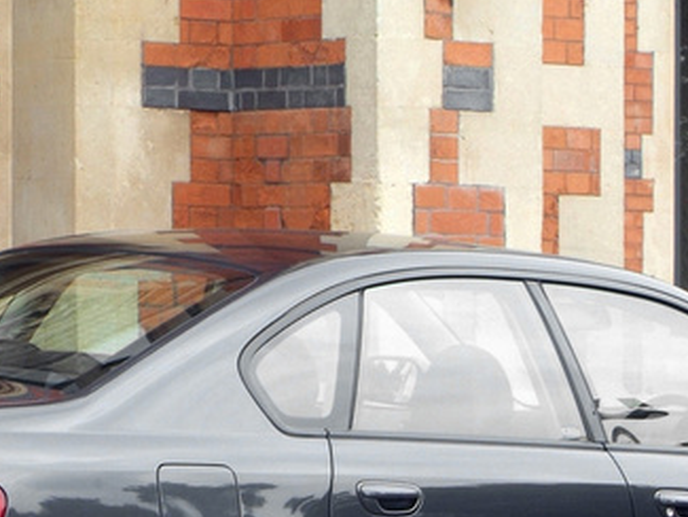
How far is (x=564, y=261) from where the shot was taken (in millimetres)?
13016

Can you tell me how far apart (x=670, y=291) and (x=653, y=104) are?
16879 mm

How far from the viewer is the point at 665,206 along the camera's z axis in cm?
3021

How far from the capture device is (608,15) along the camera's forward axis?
1156 inches

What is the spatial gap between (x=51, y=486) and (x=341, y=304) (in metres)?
1.42

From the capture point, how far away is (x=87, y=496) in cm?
1086

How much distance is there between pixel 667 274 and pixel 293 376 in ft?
61.6

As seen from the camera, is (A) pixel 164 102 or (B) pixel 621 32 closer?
(A) pixel 164 102

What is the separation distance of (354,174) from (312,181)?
0.50 m

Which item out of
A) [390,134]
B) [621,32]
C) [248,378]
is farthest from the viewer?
[621,32]

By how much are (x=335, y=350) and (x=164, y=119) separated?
10811 mm

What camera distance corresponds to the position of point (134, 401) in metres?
11.2

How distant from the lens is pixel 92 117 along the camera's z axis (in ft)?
73.3

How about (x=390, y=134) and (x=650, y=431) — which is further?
(x=390, y=134)

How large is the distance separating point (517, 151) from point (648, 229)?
306 inches

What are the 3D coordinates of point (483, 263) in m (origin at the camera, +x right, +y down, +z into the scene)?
(0.33, 0.01, 12.61)

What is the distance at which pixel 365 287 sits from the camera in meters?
12.1

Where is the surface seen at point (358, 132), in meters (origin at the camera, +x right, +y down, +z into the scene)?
(0.06, -0.52, 21.92)

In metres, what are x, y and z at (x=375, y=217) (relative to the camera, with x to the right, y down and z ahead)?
(0.13, -0.17, 21.72)

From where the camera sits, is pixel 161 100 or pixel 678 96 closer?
pixel 161 100

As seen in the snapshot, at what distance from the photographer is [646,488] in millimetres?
12423

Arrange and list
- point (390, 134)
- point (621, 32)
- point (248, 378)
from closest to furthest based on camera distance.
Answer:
point (248, 378) → point (390, 134) → point (621, 32)

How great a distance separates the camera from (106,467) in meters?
10.9
